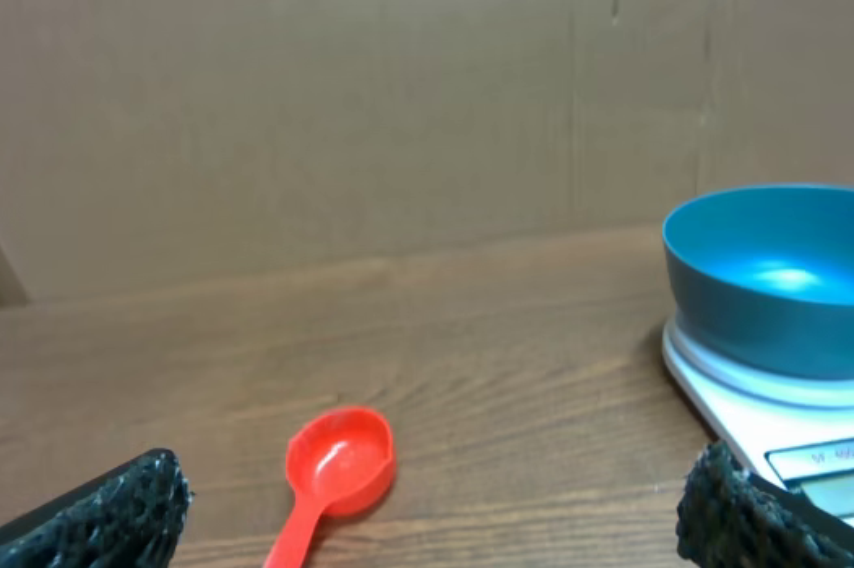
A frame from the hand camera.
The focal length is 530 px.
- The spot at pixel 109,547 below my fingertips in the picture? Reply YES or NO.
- YES.
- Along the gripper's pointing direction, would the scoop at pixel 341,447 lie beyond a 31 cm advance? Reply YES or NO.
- NO.
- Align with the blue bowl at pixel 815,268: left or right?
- I'd say right.
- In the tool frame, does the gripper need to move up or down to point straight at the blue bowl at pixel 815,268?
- In the end effector's frame, pointing straight at the blue bowl at pixel 815,268 requires the gripper to move down.
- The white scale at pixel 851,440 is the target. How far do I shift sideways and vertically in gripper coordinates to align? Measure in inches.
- Move the gripper 8.6 in right and 4.7 in down.
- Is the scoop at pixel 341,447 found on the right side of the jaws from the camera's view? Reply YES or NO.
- NO.
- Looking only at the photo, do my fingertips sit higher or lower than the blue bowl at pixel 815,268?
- In the photo, the fingertips appear lower than the blue bowl at pixel 815,268.
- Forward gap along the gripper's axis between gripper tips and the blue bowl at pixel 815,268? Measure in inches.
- Estimated 11.0 in.
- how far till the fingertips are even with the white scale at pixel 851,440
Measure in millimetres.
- The white scale at pixel 851,440: 145 mm.
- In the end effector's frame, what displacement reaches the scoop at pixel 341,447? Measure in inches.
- The hand-frame displacement from the fingertips to the scoop at pixel 341,447 is 2.5 in left, 6.4 in down and 7.3 in forward.
